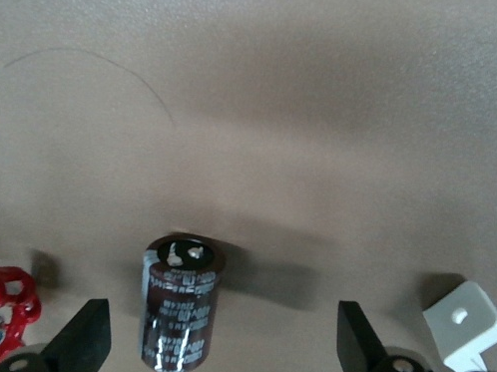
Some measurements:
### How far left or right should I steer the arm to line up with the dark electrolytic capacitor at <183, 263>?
left by 1.3 centimetres

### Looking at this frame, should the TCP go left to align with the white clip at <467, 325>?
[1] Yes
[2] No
2

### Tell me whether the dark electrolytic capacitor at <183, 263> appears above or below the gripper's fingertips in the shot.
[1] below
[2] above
2

